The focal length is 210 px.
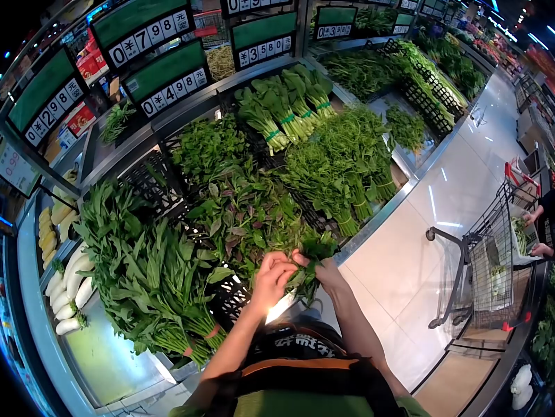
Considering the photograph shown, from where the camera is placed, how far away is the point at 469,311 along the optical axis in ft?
3.478

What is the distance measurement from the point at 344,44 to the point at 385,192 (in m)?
0.883

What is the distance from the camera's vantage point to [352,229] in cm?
65.6

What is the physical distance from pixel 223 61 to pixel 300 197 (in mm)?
843

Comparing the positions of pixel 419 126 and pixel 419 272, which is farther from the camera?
pixel 419 272

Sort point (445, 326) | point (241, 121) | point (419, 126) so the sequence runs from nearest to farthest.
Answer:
point (241, 121)
point (419, 126)
point (445, 326)

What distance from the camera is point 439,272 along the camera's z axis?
1317 mm

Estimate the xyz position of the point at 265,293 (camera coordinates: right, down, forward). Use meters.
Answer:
(-0.025, 0.162, 0.387)

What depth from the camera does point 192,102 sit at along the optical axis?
0.694 metres

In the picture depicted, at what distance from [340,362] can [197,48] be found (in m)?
0.867

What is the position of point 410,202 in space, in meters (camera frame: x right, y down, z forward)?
(1.037, -0.046, 1.436)

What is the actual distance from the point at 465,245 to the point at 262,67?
154.4cm

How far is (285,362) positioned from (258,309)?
0.452ft

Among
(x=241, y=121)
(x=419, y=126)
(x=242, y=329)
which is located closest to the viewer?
(x=242, y=329)

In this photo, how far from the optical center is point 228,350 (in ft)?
1.123

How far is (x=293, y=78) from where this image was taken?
64.6 cm

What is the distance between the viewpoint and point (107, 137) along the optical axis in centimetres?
74.7

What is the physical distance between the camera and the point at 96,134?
0.805 m

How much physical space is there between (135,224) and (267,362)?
1.421 ft

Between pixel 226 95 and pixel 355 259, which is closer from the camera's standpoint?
pixel 226 95

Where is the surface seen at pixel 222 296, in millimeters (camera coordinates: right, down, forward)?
(-174, 272, 606)

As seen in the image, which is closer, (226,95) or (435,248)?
(226,95)

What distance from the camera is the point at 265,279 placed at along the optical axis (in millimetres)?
391
